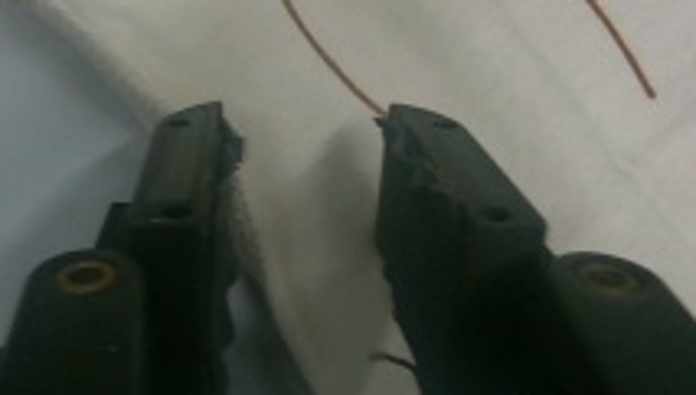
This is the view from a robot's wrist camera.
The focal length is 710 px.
the point at (11, 272) distance from viewpoint = 4.0 in
Distance (the point at (285, 350), the point at (11, 272)) = 1.7 in
the point at (44, 285) range from camera = 2.6 in
the point at (540, 40) depth estimate = 5.0 in
